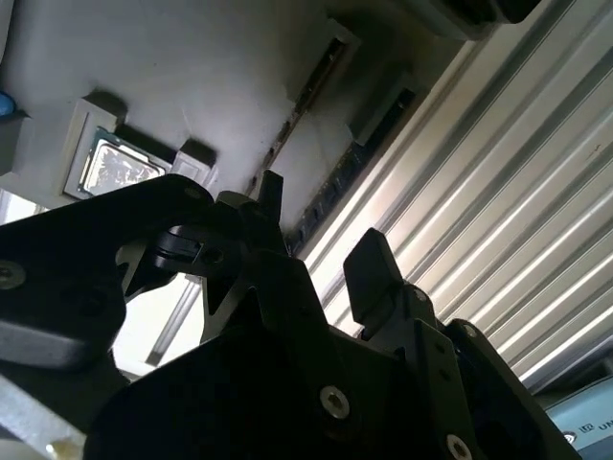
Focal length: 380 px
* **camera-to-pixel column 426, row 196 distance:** 21.5 cm.
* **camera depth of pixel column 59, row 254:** 7.1 cm.
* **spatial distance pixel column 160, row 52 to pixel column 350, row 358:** 15.5 cm.
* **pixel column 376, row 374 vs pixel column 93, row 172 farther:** Pixel column 93, row 172.
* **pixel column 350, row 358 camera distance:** 8.3 cm.
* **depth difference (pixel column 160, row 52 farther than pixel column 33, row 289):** 10.4 cm.
